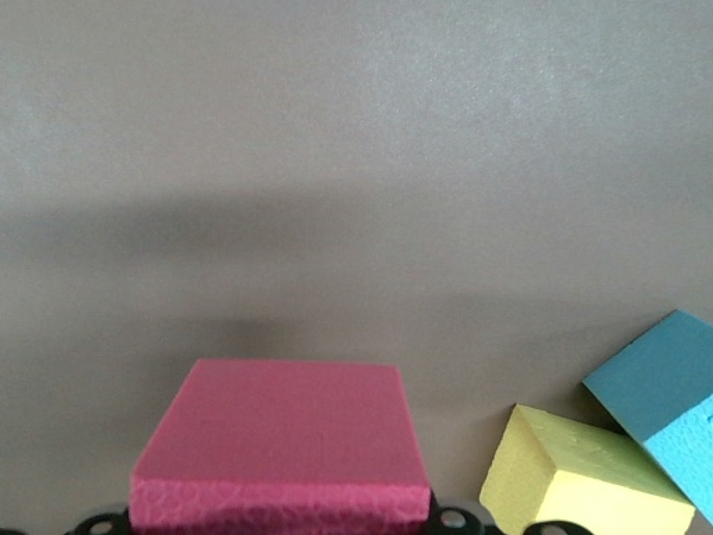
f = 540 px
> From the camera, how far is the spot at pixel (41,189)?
roughly 25.3 cm
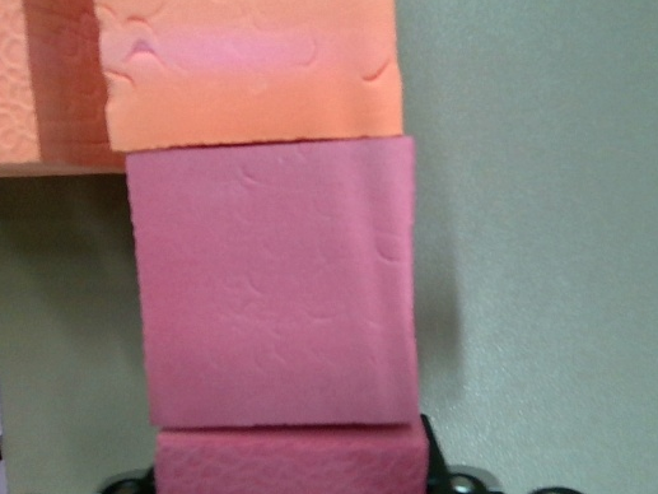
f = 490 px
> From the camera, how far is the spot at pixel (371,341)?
roughly 10.0 cm
